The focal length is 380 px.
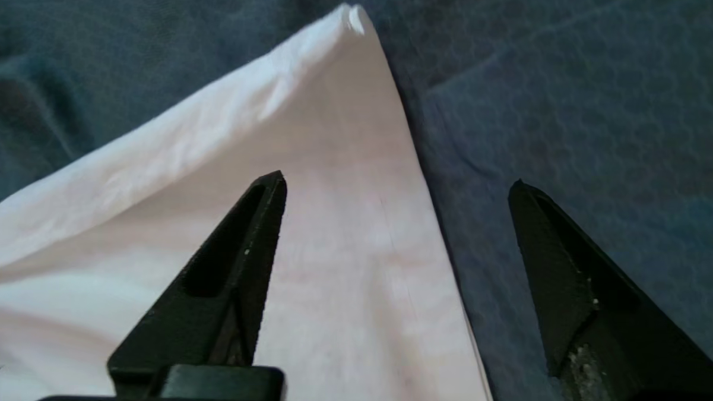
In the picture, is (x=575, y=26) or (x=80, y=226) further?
(x=80, y=226)

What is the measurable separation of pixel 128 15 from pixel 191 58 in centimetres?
4.3

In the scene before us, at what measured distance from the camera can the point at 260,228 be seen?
0.096 meters

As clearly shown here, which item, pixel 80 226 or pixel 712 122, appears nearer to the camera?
pixel 712 122

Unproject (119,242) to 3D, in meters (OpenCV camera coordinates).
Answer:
(-0.123, 0.022, 0.199)

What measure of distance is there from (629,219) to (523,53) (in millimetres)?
68

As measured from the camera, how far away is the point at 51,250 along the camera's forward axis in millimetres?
211

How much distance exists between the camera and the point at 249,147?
0.556 feet

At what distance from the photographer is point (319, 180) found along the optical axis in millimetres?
164

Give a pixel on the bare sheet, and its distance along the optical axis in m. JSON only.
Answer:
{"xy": [576, 134], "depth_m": 0.131}

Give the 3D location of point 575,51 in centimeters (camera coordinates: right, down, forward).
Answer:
(7.3, -5.0, 12.5)

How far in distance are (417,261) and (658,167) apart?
0.090 m

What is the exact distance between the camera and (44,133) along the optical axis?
21.1 centimetres

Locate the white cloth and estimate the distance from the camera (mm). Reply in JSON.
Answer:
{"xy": [339, 253], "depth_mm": 169}

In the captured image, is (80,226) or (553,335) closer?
(553,335)

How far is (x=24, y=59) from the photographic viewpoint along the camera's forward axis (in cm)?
20.1

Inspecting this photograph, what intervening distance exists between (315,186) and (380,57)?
0.193 ft

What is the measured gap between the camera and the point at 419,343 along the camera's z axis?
165 millimetres

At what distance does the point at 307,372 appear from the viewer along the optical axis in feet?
0.610
